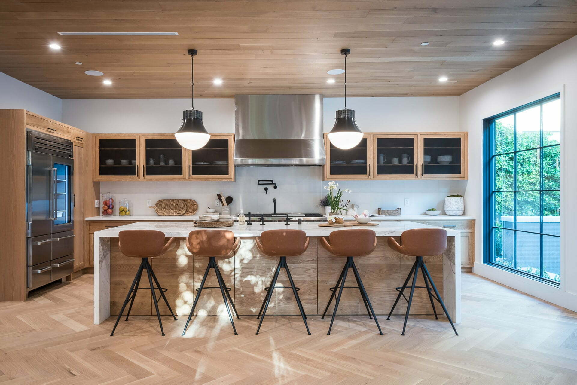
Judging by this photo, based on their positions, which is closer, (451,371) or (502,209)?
(451,371)

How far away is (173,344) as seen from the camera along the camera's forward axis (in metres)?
2.73

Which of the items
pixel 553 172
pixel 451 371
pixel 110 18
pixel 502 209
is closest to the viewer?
pixel 451 371

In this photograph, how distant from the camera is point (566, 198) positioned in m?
3.55

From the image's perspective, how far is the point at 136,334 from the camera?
292cm

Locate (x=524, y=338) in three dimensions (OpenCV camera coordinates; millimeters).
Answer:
(1816, 1127, 2816)

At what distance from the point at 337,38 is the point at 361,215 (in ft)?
5.50

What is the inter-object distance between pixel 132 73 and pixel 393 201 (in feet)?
13.3

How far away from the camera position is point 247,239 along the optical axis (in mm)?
3268

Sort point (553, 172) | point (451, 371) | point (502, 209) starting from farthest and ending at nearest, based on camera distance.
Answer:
point (502, 209), point (553, 172), point (451, 371)

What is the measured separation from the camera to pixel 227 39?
11.1 ft

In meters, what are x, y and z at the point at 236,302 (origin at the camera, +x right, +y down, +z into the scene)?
(-0.46, 0.99, 3.29)

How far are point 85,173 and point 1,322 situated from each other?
239cm

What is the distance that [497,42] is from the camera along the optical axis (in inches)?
139

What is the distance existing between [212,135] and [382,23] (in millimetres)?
3041

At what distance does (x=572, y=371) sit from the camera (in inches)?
90.2

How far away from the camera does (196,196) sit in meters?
5.67

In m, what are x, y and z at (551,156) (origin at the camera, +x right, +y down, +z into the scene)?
(2.78, -0.38, 3.87)

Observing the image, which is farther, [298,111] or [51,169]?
[298,111]

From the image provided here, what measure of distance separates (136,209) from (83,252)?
0.96m

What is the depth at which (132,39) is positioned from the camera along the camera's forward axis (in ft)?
11.0

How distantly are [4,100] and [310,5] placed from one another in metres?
3.91

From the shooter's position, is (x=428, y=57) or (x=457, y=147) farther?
(x=457, y=147)
